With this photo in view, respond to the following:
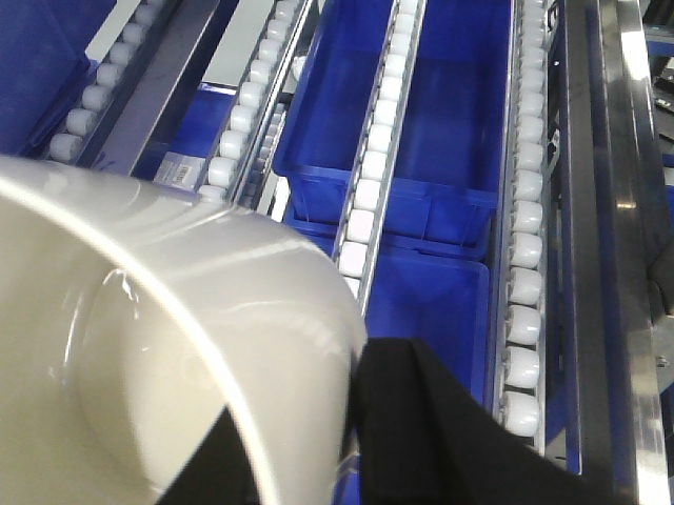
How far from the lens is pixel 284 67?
0.60 metres

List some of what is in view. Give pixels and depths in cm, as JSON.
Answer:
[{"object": "steel side rail", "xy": [621, 209], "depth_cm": 45.3}, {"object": "white bin", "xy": [159, 317], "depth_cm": 15.9}]

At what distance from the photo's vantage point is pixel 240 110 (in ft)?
1.76

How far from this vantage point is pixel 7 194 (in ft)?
0.25

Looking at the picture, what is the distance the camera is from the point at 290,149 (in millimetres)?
824

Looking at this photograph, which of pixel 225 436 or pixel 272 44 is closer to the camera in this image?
pixel 225 436

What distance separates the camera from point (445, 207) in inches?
32.17

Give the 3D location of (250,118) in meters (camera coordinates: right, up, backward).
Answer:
(-0.092, 0.121, -0.535)

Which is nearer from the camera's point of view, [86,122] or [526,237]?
[526,237]

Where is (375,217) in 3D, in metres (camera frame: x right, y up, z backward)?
(0.034, 0.018, -0.498)

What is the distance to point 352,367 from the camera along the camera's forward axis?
0.11 m

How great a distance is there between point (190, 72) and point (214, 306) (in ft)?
1.74

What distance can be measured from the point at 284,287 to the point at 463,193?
71.9cm

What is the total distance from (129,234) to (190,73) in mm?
522

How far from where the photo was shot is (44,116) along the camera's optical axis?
21.32 inches

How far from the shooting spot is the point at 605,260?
44.1cm

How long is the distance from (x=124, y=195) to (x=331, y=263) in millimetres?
54

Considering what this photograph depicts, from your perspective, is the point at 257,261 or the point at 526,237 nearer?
the point at 257,261
